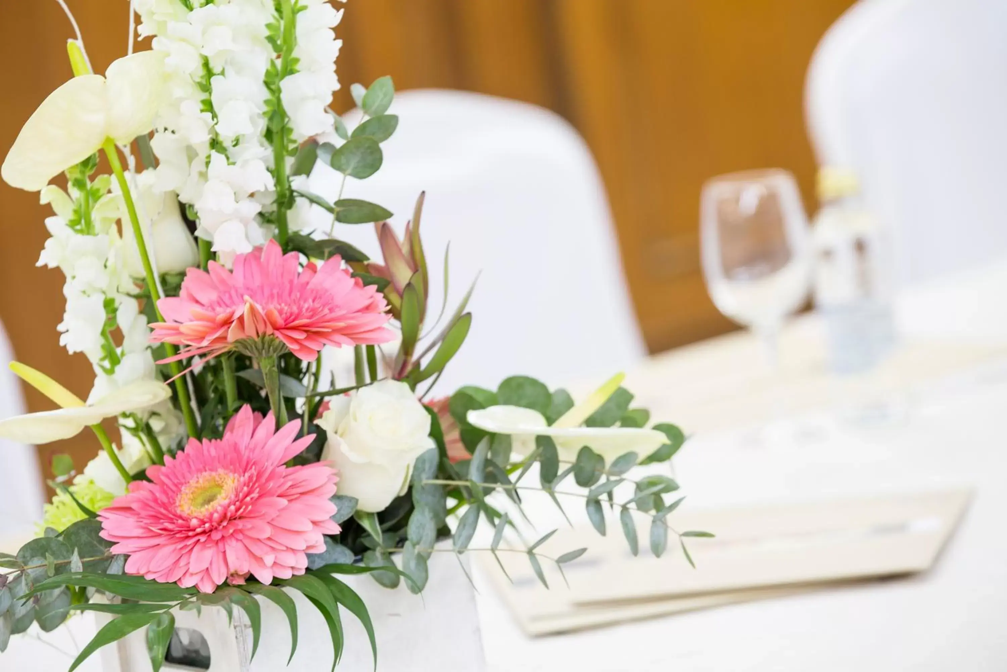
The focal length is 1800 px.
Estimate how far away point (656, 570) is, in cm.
100.8
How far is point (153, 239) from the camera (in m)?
0.782
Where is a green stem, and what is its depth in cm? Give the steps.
Position in the image: (152, 285)
Endpoints: (110, 138), (194, 436)
Size in pixels = √((194 - 110)² + (436 - 138)²) = 310 px
Physical size ≈ 13.1 cm
Depth = focal length · physical size / size in pixels = 1800 · 13.1 / 310 = 76.1 cm
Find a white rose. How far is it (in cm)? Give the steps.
Position in the image: (376, 441)
Endpoints: (363, 510), (388, 380)
Size in pixels = √((388 - 363)² + (510 - 380)²) = 132 px
Physical size ≈ 5.6 cm
Depth = focal length · physical size / size in pixels = 1800 · 5.6 / 132 = 76.4 cm
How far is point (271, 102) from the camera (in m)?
0.759
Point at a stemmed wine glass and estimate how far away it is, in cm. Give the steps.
Position in the image: (756, 255)
Endpoints: (746, 172), (776, 438)
Size in pixels = √((776 - 746)² + (438 - 172)²) = 268 px
Physical size ≈ 20.2 cm
Depth = focal length · physical size / size in pixels = 1800 · 20.2 / 268 = 135.7 cm
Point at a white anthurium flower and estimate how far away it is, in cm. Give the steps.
Position in the image: (567, 428)
Endpoints: (468, 420), (666, 436)
Size in pixels = √((666 - 468)² + (436 - 420)²) = 199 px
Physical size ≈ 8.8 cm
Depth = focal length · physical size / size in pixels = 1800 · 8.8 / 199 = 79.6 cm
